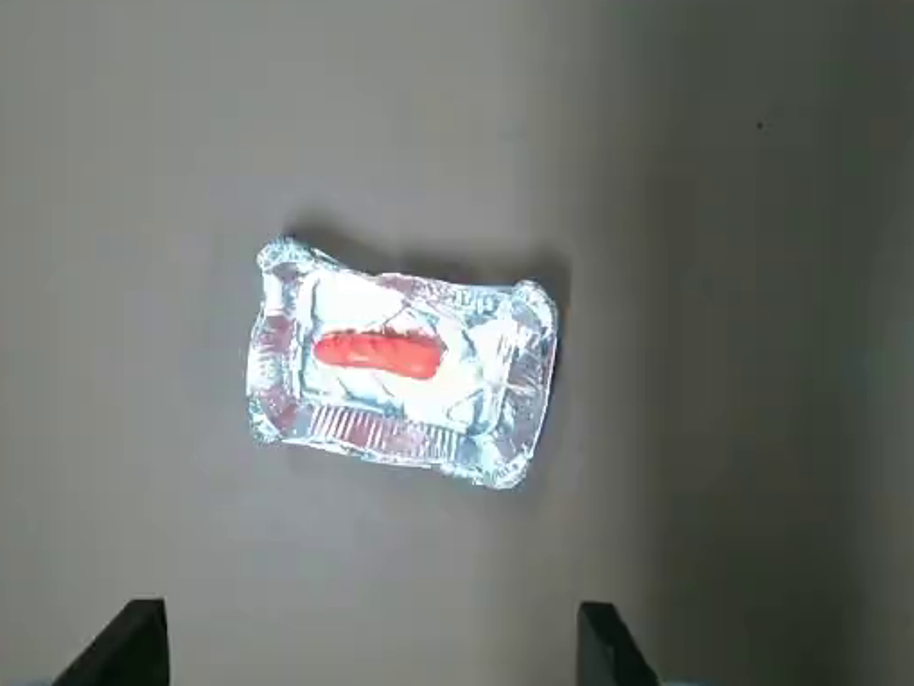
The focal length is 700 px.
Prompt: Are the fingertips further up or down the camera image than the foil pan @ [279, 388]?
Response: In the camera image, the fingertips appear further down.

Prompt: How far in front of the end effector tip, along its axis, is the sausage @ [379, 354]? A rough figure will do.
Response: Still 15 inches.

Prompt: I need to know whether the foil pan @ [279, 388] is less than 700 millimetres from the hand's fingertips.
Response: Yep

